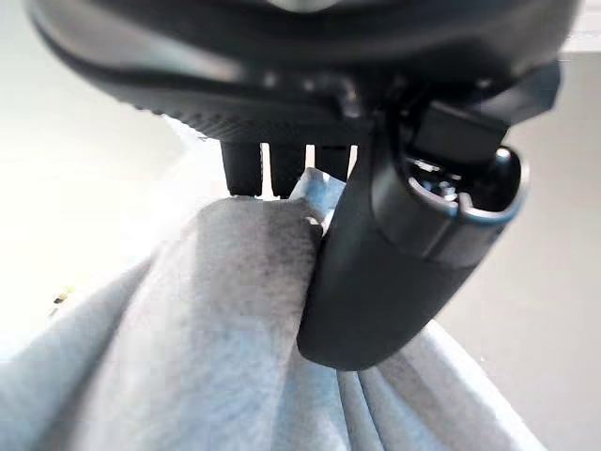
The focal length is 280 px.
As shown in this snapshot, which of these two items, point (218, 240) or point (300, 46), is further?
point (218, 240)

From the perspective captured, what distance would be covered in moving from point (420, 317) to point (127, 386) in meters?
0.074

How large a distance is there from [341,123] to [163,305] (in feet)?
0.211

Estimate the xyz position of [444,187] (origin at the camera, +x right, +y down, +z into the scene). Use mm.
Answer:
(25, -9, 54)

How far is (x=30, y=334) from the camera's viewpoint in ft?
0.245

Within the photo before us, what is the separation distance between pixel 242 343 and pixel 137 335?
0.027 metres

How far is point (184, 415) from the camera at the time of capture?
0.215 feet

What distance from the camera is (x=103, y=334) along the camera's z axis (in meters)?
0.079

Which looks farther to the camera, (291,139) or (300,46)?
(291,139)

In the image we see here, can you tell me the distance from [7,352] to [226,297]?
57 mm

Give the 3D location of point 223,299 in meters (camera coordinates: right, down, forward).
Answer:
(-0.024, 0.017, 0.076)

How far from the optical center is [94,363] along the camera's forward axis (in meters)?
0.076

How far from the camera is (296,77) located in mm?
51

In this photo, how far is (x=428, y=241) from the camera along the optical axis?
5.4 cm

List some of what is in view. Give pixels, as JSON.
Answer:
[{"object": "garment", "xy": [170, 357]}]

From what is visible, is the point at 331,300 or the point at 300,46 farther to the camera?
the point at 331,300

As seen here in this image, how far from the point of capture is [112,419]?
0.068m

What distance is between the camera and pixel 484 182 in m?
0.057
